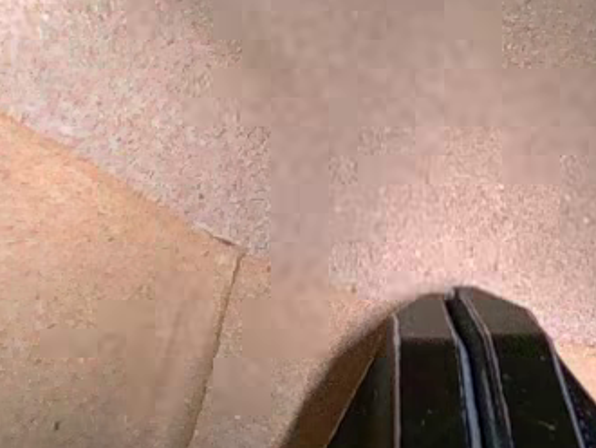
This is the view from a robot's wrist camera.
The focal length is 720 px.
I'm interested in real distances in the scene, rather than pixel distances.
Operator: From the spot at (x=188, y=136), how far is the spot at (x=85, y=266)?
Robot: 0.9 inches
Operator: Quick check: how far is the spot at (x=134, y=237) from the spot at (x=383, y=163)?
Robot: 1.5 inches
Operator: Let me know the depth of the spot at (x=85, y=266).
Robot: 3.6 inches
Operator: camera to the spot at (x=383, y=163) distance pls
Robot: 4.2 inches
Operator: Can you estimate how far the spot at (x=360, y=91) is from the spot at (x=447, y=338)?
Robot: 1.8 inches
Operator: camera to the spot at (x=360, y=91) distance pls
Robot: 4.3 inches
